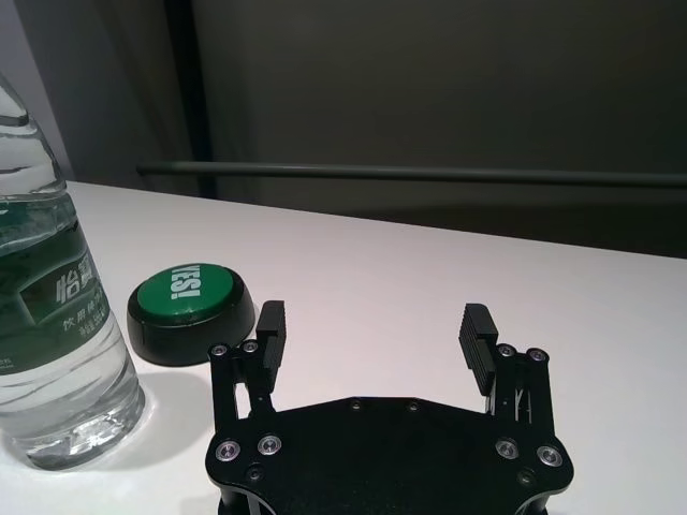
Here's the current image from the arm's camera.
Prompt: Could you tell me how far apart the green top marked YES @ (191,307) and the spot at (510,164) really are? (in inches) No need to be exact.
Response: 29

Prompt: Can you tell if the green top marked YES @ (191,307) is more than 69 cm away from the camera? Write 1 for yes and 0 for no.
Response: 0

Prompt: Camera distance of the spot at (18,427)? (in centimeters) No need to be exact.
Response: 18

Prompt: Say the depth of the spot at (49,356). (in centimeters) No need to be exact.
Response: 16

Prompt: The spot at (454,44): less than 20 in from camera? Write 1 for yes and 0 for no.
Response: 0

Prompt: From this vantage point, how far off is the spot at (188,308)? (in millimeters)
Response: 277

